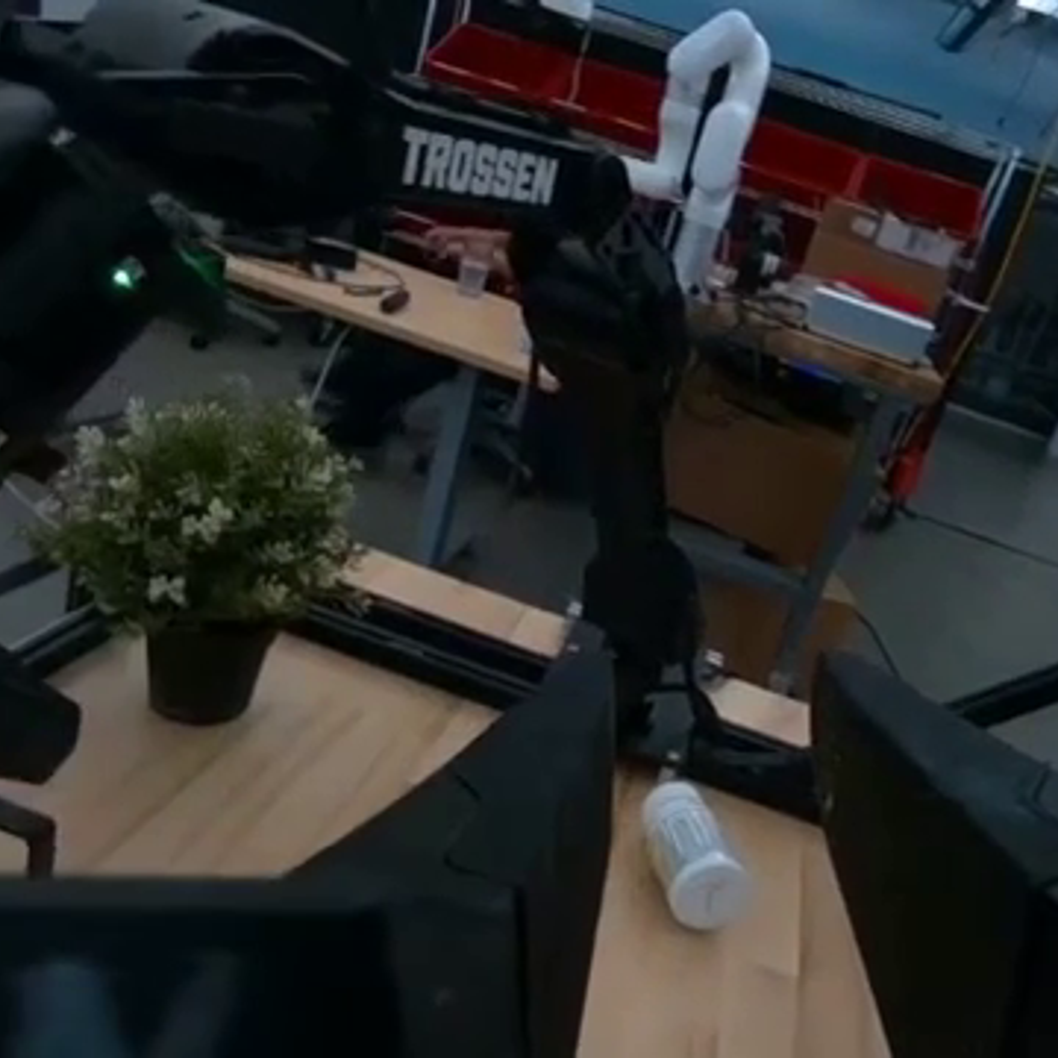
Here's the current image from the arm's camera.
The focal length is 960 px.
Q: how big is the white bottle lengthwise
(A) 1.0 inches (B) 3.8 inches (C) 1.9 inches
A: B
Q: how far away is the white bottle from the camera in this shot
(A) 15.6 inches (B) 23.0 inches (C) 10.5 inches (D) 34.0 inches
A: B
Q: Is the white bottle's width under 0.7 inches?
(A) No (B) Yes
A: A
